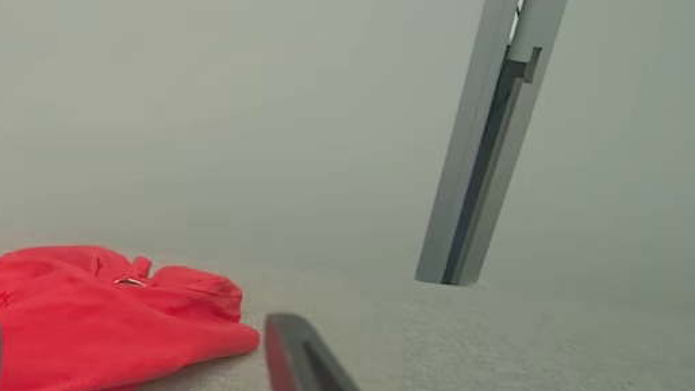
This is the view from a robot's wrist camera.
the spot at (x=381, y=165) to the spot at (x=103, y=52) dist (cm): 32.7
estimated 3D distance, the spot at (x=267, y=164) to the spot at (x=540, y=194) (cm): 29.1
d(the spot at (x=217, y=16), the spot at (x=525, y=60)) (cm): 31.0
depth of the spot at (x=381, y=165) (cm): 77.1
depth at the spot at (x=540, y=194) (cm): 80.4
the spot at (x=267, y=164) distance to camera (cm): 76.3
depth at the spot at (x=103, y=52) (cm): 71.2
